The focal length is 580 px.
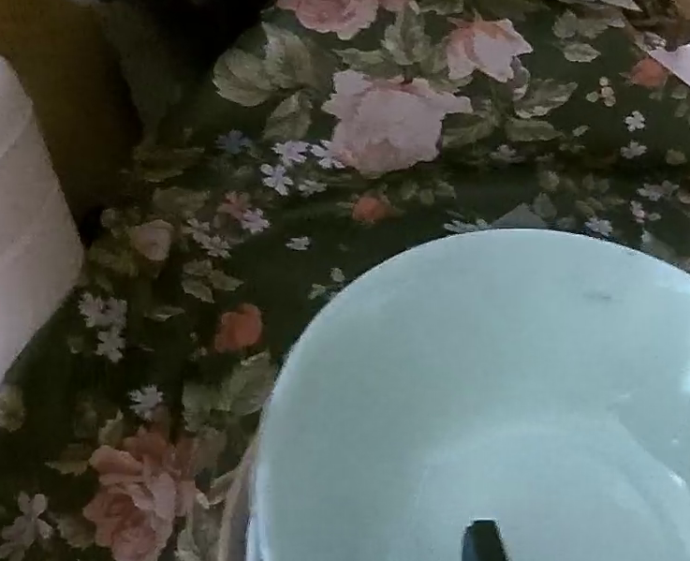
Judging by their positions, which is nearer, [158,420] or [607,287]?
[607,287]

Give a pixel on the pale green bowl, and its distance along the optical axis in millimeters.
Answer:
(546, 480), 135 millimeters

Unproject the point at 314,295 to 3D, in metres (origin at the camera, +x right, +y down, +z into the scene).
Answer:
(-0.013, 0.006, 0.239)

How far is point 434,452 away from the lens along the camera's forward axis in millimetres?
134

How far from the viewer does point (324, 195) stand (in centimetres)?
27.1

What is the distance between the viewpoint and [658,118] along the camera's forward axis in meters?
0.251

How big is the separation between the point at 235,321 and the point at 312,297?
3.4 cm

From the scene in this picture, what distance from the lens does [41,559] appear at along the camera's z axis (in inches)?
5.89

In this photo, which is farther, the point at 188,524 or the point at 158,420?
the point at 158,420

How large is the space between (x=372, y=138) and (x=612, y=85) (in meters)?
0.115

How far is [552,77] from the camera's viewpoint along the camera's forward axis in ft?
0.768

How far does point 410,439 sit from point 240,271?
147 millimetres

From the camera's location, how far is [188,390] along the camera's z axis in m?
0.215

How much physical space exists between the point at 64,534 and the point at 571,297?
0.567ft

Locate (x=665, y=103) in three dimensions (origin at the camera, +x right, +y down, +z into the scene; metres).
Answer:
(0.154, -0.096, 0.246)

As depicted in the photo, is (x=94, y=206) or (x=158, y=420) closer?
(x=158, y=420)

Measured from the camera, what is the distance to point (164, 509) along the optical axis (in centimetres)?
18.6

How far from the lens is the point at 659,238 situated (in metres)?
0.275
